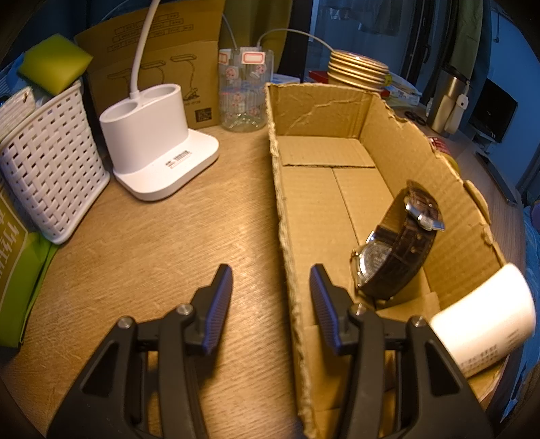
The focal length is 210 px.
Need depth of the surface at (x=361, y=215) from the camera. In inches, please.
6.4 in

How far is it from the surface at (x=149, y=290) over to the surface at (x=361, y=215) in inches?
6.7 in

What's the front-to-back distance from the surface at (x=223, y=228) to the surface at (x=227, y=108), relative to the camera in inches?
2.6 in

